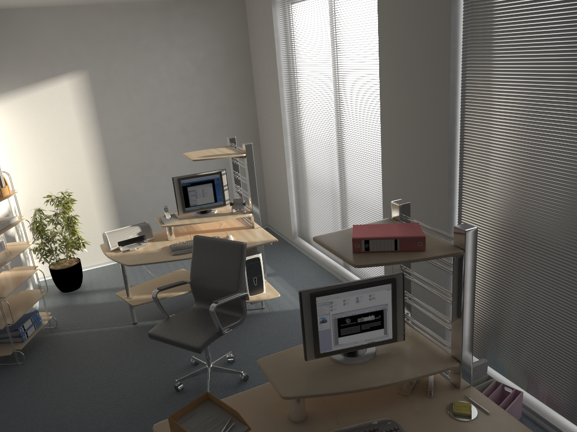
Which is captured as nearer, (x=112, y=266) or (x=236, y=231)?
(x=236, y=231)

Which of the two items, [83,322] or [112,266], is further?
[112,266]

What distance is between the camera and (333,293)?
2325 mm

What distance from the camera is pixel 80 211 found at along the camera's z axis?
5935mm

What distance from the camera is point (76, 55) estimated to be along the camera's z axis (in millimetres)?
5496

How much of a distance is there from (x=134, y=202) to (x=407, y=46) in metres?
3.94

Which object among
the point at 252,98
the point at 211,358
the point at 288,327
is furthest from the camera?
the point at 252,98

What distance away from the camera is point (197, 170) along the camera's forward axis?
6403 mm

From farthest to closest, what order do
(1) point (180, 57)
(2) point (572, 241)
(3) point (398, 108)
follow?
(1) point (180, 57) → (3) point (398, 108) → (2) point (572, 241)

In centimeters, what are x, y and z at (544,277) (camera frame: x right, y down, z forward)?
(152, 37, 297)

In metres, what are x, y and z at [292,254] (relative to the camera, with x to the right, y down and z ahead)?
(0.05, 0.47, 6.03)

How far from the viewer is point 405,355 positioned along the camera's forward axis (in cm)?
247

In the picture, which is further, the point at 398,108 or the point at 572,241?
the point at 398,108

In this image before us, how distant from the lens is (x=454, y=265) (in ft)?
7.47

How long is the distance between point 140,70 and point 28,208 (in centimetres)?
204

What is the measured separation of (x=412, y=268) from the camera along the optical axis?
4.08 m

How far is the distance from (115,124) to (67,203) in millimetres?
1097

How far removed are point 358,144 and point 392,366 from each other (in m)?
2.55

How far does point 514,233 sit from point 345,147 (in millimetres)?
2011

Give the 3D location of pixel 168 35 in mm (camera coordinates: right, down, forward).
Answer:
(-1398, -2116, 5836)

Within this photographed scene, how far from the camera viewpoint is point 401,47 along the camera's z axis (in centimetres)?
362

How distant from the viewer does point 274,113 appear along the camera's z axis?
6.02m

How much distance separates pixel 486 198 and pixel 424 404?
4.92ft
